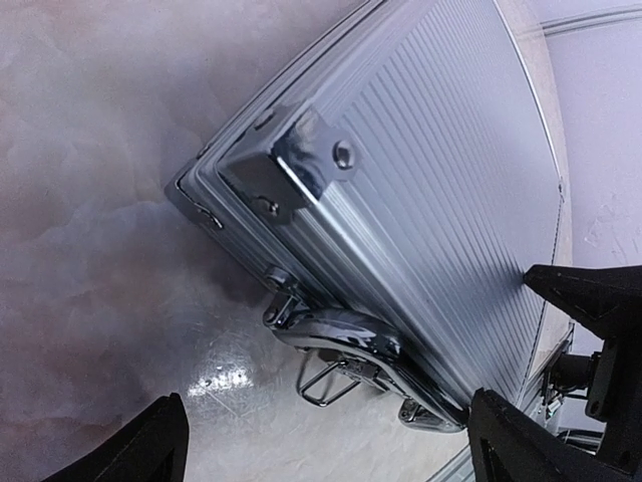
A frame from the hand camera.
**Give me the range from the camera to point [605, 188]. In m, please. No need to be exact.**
I'd say 0.61 m.

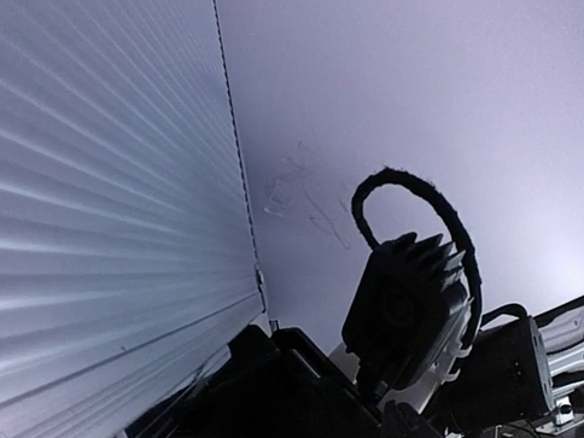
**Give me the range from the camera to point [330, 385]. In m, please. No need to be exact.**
I'd say 0.18 m.

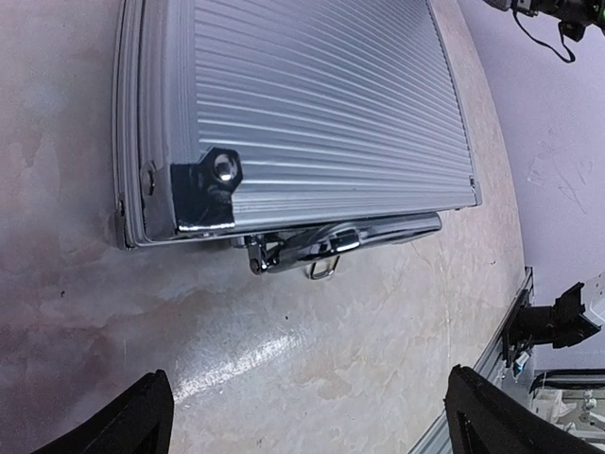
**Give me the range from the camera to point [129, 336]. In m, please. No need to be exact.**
I'd say 0.11 m.

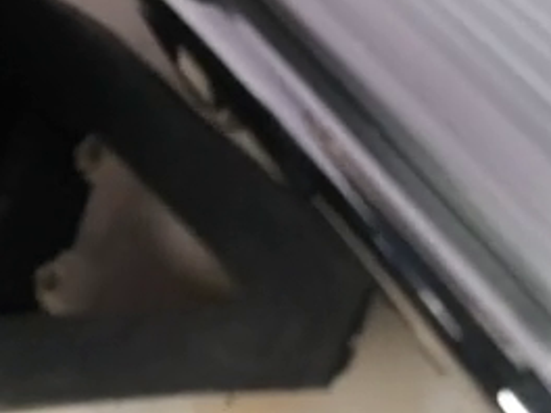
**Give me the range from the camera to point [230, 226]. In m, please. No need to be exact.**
I'd say 0.13 m.

